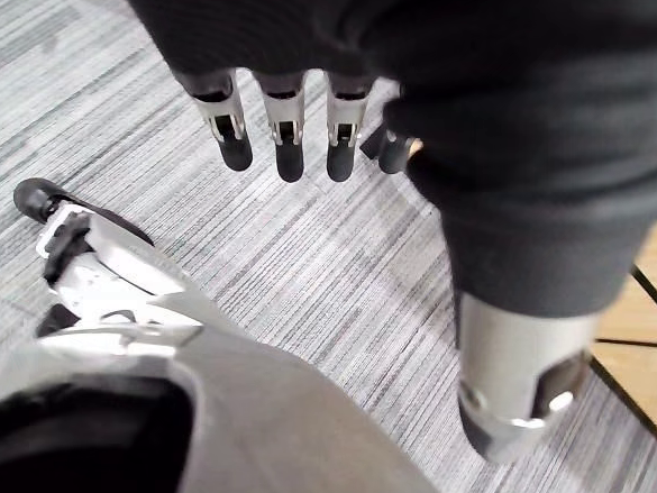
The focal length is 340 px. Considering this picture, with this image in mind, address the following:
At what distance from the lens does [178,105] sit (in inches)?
23.30

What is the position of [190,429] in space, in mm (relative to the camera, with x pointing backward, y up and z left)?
(-145, -80, 60)

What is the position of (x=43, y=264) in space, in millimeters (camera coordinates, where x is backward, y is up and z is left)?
(-499, -27, 421)

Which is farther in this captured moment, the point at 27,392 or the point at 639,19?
the point at 27,392

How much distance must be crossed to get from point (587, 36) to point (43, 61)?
0.757 m

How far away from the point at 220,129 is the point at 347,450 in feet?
0.453

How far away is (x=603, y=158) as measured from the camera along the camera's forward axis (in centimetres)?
5.0

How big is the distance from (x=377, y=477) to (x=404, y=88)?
0.391 ft

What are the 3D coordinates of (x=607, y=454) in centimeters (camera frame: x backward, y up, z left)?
(-70.0, -43.5, -58.3)

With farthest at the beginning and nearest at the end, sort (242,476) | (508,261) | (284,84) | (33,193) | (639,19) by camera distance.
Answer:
(33,193)
(284,84)
(242,476)
(508,261)
(639,19)

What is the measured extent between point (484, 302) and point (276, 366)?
0.376ft

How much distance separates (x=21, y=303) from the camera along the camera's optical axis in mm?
483

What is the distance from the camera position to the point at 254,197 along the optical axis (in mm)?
599

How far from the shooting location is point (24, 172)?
0.516 m

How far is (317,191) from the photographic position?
63.3cm

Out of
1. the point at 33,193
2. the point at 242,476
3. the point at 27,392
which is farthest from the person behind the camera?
the point at 33,193

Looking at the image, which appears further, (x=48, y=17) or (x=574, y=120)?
(x=48, y=17)

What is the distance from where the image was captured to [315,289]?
60.1 cm

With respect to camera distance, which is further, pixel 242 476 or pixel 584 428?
pixel 584 428

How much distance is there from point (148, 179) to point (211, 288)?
0.205 metres

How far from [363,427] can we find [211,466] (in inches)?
2.45

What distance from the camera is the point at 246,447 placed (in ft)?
0.359

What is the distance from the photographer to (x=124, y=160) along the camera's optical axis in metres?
0.554
